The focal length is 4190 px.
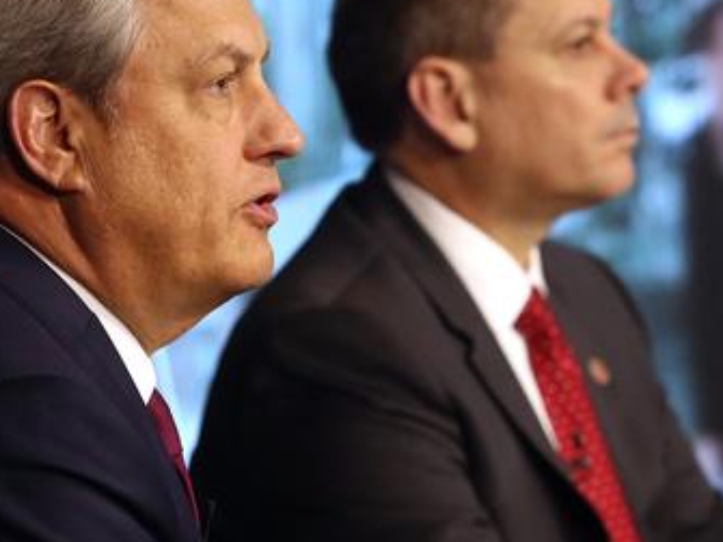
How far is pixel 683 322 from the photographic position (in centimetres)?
982

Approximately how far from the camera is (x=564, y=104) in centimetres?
560

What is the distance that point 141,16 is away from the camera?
3.37m

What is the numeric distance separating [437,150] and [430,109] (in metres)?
0.06

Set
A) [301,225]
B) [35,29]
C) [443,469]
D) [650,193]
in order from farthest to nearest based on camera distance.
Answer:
[650,193], [301,225], [443,469], [35,29]

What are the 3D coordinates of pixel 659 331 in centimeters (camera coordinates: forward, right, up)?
(984, 70, -14)

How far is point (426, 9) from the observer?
566cm

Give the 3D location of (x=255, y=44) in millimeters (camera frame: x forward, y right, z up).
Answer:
(3566, -90, 193)

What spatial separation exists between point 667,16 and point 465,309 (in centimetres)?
463

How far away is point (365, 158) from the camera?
8.47m

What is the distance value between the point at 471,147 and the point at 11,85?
2245 mm

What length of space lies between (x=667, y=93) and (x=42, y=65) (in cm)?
646

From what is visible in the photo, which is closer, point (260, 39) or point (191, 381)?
point (260, 39)

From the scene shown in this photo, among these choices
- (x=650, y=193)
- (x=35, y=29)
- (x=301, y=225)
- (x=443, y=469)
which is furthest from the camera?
(x=650, y=193)

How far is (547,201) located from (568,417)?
0.33 metres

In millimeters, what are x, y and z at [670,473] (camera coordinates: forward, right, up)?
(5750, 423, -278)

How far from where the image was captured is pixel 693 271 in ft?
32.0

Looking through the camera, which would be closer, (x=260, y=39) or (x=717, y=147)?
(x=260, y=39)

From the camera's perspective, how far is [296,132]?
3602mm

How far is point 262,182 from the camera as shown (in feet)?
11.7

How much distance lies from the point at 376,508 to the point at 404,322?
40 centimetres

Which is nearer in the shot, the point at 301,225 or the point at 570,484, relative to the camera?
the point at 570,484

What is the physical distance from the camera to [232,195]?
3.51 m
